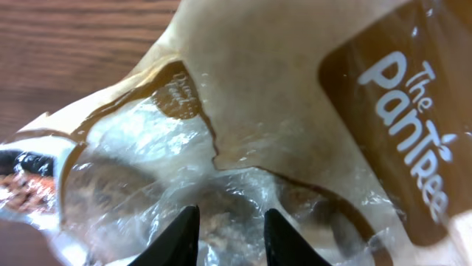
State the lateral offset of the bag at (296,111) with respect to the gripper tips. 2.4 centimeters to the right
How much reach is still needed along the approach axis to get level with the bag at (296,111)? approximately 1.4 centimeters
According to the camera on the gripper, do we move up or down to point at the bag at (296,111)? up
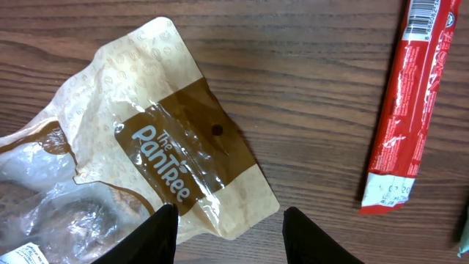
State the lateral offset of the red wrapped bar with respect to the gripper tips. 10.5 centimeters to the right
How much reach is still needed along the approach axis to get level with the red wrapped bar? approximately 6.3 centimeters
According to the camera on the gripper, do we move up or down to point at the red wrapped bar? up
